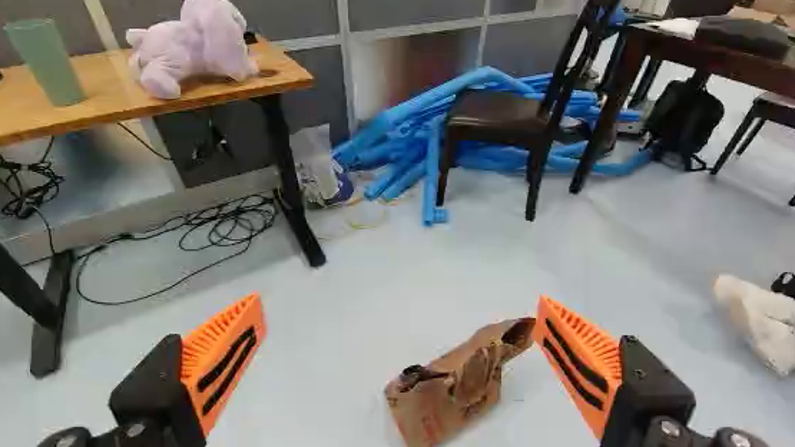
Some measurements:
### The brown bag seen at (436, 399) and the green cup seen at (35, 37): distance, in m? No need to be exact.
Around 1.16 m

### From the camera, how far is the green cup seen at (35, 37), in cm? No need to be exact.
Around 69 cm

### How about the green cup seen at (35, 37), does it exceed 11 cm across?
No

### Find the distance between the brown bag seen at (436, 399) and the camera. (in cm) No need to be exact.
Around 78 cm

